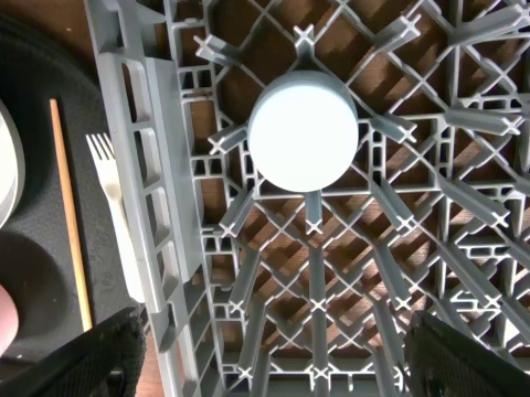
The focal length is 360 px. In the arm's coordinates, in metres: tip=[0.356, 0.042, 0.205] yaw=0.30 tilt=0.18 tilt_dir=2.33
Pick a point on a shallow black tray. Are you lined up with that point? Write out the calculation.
Shallow black tray: at (25, 66)
Spot straight below the gripper: (296, 175)
Error right in the image ≈ -0.225 m
Error up in the image ≈ 0.086 m
Image right, in the arm's axes = (cos(yaw), sin(yaw)) = (cos(0.30), sin(0.30)) = (0.955, 0.296)
Image up, in the arm's axes = (-sin(yaw), cos(yaw)) = (-0.296, 0.955)
Move = error right × image right + error up × image up = -0.225 × (0.955, 0.296) + 0.086 × (-0.296, 0.955) = (-0.240, 0.016) m
Goal = tip + move = (0.356, 0.042) + (-0.240, 0.016) = (0.116, 0.058) m
Distance to move = √((-0.240)² + 0.016²) = 0.241 m
Lined up (within 0.02 m)? 0.241 ≥ 0.02, so no
